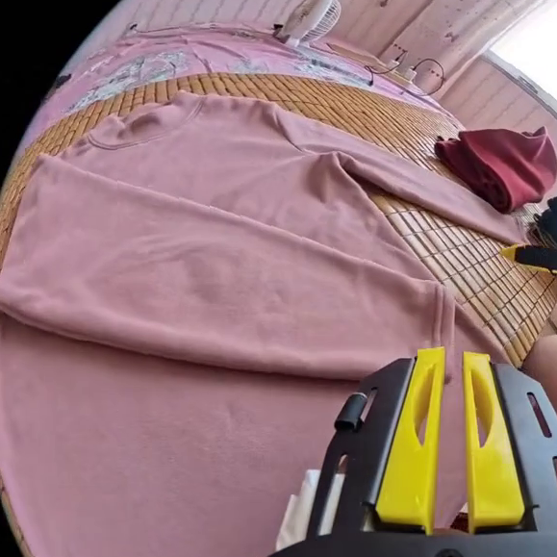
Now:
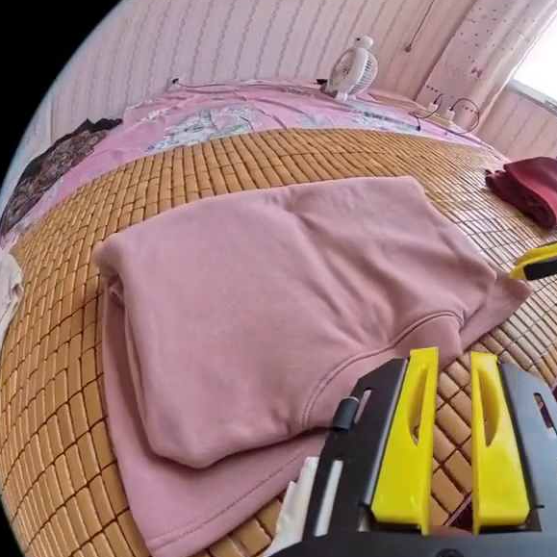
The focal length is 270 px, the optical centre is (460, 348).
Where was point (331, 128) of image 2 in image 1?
[263, 73]
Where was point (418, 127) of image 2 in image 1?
[371, 82]
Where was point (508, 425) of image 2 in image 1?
moved
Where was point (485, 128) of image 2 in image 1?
[449, 95]
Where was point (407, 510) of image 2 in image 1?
on the gripper
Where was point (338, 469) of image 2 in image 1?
on the gripper
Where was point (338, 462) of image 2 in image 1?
on the gripper
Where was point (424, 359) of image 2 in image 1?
moved
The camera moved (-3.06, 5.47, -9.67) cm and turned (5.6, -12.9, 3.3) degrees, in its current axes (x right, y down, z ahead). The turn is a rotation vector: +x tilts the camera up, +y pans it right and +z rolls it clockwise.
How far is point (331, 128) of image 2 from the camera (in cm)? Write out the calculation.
Match in image 1: (263, 73)
Lens distortion: too large to triangulate
Estimated depth ≈ 54.1 cm
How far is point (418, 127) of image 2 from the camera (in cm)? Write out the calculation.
Match in image 1: (371, 82)
Lens distortion: too large to triangulate
Estimated depth ≈ 83.6 cm
